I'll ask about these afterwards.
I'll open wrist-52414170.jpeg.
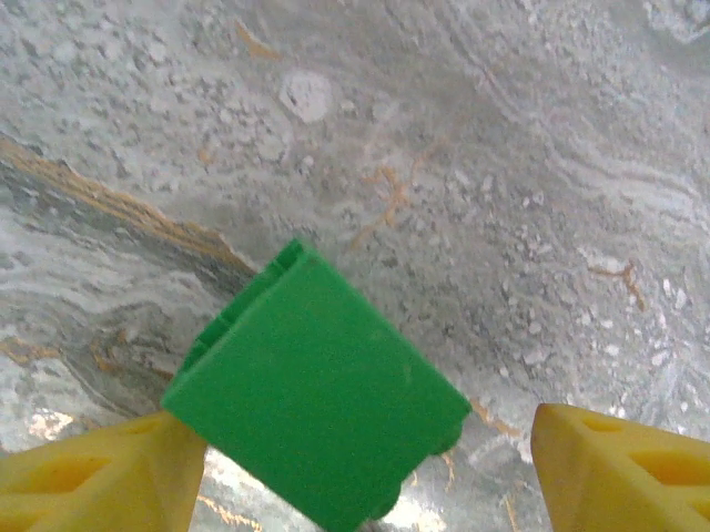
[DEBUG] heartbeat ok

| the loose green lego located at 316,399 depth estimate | 6.9 cm. |
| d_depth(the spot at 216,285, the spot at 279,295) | 2.7 cm. |
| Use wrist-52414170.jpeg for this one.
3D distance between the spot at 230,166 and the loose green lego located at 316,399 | 5.0 cm. |
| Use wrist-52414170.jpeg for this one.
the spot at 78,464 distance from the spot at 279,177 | 6.2 cm. |
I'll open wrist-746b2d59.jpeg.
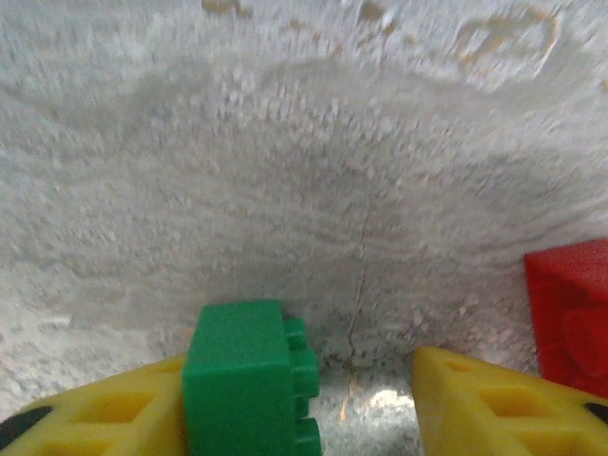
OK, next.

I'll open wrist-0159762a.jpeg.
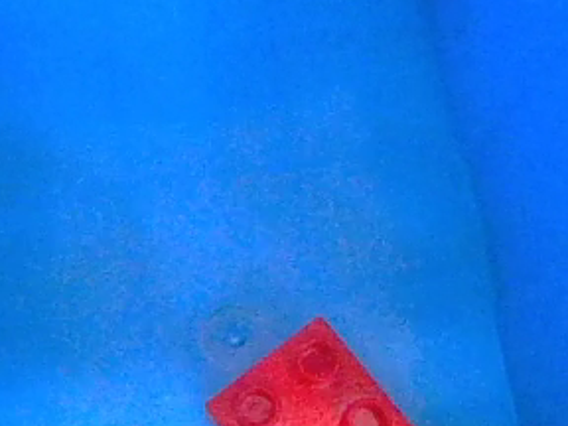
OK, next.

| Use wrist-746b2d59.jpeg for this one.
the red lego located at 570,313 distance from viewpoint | 7.6 cm. |
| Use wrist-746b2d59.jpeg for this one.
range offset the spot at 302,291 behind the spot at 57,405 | 3.1 cm. |
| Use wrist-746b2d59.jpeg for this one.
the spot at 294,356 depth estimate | 7.7 cm. |
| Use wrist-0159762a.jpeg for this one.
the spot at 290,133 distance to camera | 20.0 cm. |
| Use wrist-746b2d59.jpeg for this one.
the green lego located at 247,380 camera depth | 6.8 cm. |
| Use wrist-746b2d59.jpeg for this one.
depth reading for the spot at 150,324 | 10.0 cm. |
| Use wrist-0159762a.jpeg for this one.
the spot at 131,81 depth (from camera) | 20.3 cm. |
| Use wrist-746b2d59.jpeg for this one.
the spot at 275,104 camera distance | 8.7 cm. |
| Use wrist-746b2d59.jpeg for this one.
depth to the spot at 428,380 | 7.9 cm. |
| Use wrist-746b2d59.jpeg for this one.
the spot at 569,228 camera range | 8.7 cm. |
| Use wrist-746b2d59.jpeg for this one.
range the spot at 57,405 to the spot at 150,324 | 3.6 cm. |
